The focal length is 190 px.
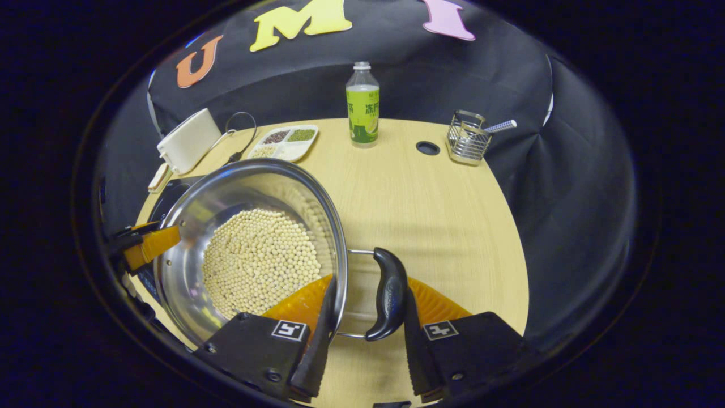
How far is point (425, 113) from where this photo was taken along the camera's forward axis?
528 mm

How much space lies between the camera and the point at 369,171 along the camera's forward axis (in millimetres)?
340

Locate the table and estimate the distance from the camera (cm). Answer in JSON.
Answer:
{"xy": [442, 215], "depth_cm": 27.5}

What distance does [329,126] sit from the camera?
460 millimetres

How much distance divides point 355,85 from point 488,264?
410 millimetres

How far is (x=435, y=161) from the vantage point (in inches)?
14.03

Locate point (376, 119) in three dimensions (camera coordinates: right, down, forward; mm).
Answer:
(27, -208, 335)

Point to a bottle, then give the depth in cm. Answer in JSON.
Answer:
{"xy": [362, 104], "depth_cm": 28.9}

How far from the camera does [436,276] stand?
0.217m

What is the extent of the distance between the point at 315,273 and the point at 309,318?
10.2 cm

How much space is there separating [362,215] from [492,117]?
0.662 metres

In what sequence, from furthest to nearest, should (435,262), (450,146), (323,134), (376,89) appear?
1. (323,134)
2. (450,146)
3. (376,89)
4. (435,262)

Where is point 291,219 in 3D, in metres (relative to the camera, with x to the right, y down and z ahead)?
(-0.091, 0.015, 0.214)

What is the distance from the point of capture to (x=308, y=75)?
1.350ft

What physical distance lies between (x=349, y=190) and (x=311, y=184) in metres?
0.158

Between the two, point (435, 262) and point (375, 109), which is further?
point (375, 109)

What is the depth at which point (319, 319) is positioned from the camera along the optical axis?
3.03 inches

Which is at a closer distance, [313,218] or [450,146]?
[313,218]

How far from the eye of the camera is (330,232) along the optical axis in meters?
0.138
